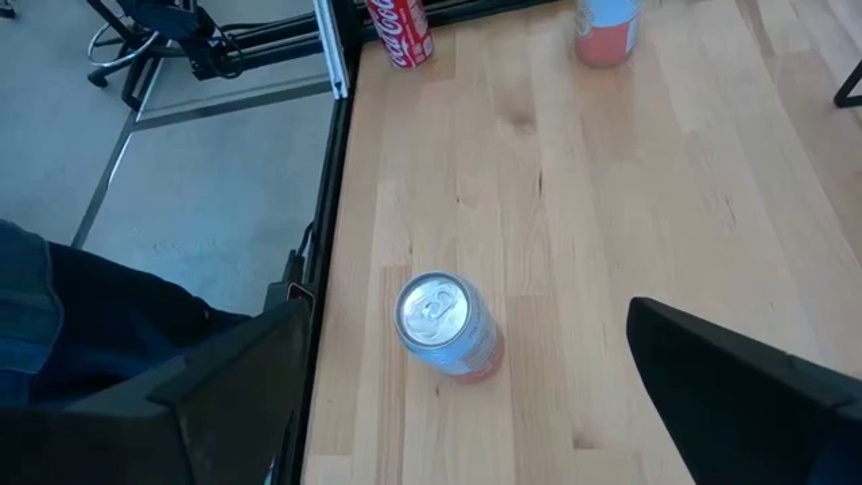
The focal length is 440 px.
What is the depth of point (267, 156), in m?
1.811
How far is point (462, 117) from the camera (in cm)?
53.0
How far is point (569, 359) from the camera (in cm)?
37.3
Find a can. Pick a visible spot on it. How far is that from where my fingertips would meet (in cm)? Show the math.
Where the fingertips would meet: pixel (472, 315), depth ≈ 10.9 cm
Can: pixel (399, 19), depth ≈ 52.5 cm
Forward = object depth - fingertip depth = 52.5 - 10.9 = 41.6 cm
Right of the fingertips ≈ -4.7 cm
Down from the fingertips ≈ -28.5 cm
Straight-line distance = sqrt(forward^2 + right^2 + down^2) = sqrt(41.6^2 + (-4.7)^2 + (-28.5)^2) = 50.6 cm
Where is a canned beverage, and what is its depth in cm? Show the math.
Position in the image: (450, 336)
Edges: (409, 349), (486, 308)
Span in the image = sqrt((486 - 409)^2 + (349 - 308)^2) = 87 px
Actual span ≈ 6.1 cm
Distance = focal length * actual span / span in the image = 440 * 6.1 / 87 = 30.9 cm
